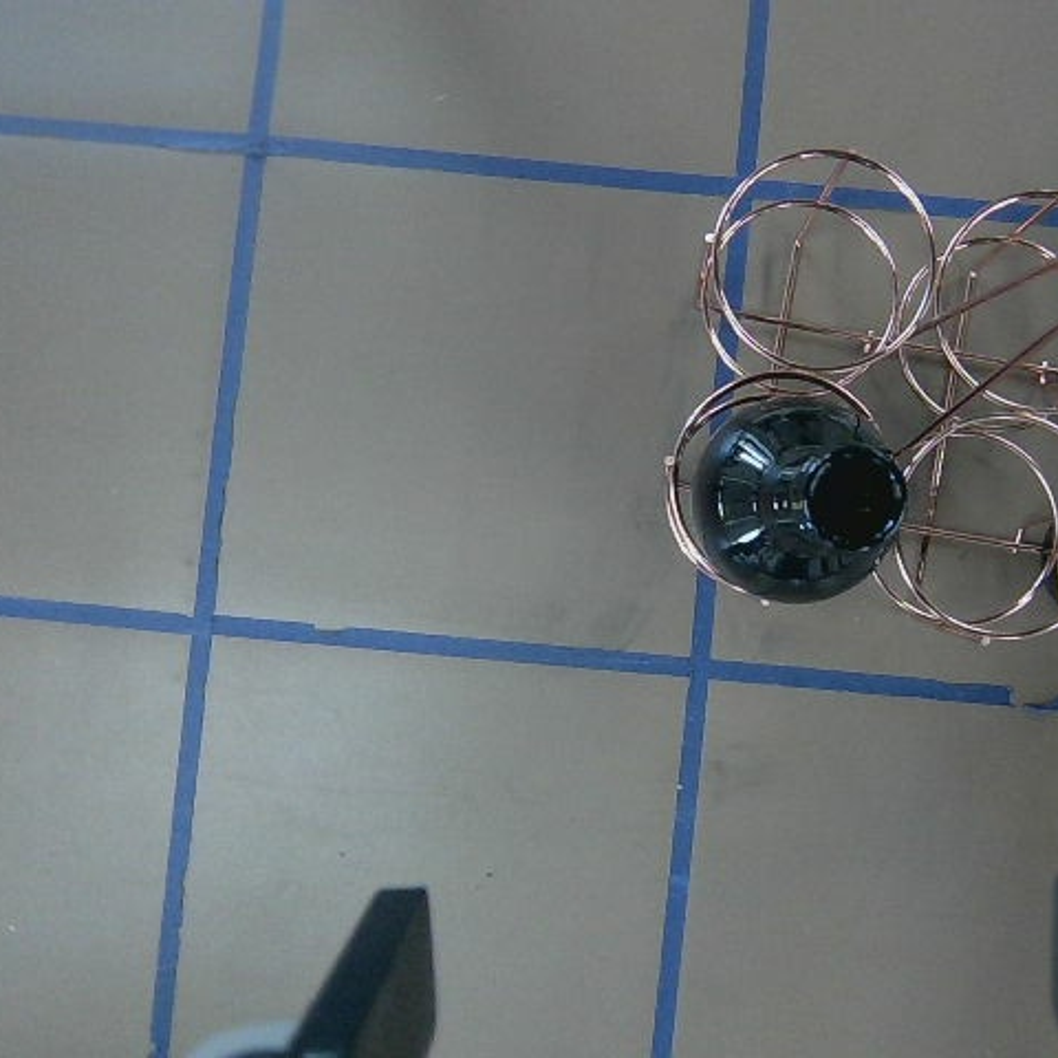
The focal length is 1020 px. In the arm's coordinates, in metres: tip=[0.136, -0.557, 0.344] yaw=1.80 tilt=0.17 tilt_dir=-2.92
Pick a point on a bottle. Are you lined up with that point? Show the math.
Bottle: pixel (799, 494)
Spot straight below the gripper: (688, 702)
Error right in the image: about 0.024 m
Error up in the image: about 0.075 m
Image right, in the arm's axes = (cos(yaw), sin(yaw)) = (cos(1.80), sin(1.80)) = (-0.227, 0.974)
Image up, in the arm's axes = (-sin(yaw), cos(yaw)) = (-0.974, -0.227)
Move = error right * image right + error up * image up = 0.024 * (-0.227, 0.974) + 0.075 * (-0.974, -0.227) = (-0.078, 0.006) m
Target = tip + move = (0.136, -0.557) + (-0.078, 0.006) = (0.058, -0.551) m
Distance to move = sqrt((-0.078)^2 + 0.006^2) = 0.078 m
Lined up (within 0.02 m)? 0.078 >= 0.02, so no
